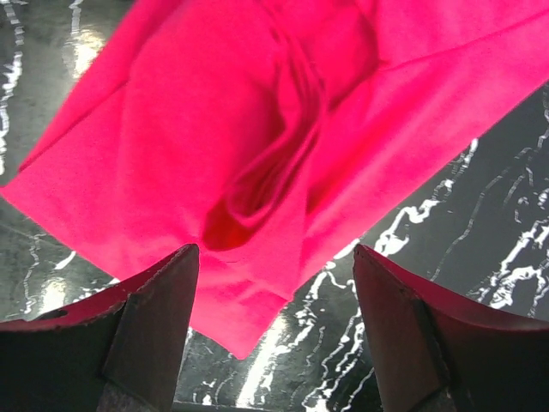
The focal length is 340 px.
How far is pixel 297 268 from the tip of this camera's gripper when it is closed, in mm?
75

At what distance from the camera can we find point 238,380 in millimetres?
295

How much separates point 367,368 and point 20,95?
13.26 inches

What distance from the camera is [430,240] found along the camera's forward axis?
263 millimetres

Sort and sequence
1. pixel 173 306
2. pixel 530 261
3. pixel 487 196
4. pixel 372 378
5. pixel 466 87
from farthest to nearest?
pixel 372 378 > pixel 530 261 > pixel 487 196 > pixel 466 87 > pixel 173 306

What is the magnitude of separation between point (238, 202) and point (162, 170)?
0.145ft

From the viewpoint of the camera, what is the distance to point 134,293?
0.302 ft

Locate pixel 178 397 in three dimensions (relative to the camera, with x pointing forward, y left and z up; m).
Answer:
(0.292, 0.087, -0.165)

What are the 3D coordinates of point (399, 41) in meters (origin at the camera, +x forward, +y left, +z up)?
(0.177, -0.064, 0.089)

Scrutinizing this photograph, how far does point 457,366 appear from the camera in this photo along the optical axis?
64 millimetres

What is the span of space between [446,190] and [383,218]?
5.0 cm

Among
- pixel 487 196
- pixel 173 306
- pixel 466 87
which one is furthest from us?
pixel 487 196

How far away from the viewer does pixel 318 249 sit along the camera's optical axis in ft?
0.770

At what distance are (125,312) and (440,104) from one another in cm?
19.8

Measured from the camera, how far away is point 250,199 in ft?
0.604

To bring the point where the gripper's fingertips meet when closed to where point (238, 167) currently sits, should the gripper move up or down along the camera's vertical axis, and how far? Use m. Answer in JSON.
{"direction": "up", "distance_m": 0.042}

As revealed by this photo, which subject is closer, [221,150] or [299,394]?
[221,150]

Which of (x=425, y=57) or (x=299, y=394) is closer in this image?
(x=425, y=57)

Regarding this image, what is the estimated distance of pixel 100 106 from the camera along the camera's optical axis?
177 mm

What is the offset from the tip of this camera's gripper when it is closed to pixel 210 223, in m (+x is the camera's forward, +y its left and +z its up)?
(0.042, 0.036, 0.011)

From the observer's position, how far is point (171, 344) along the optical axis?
0.113 meters

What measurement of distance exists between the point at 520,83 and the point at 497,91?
1.7 cm

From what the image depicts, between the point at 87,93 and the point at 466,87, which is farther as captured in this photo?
the point at 466,87

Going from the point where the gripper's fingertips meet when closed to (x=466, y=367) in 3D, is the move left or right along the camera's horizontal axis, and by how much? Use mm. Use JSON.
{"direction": "right", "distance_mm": 37}

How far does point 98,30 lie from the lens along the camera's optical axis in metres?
0.169

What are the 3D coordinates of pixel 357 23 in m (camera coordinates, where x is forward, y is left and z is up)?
(0.176, -0.042, 0.098)
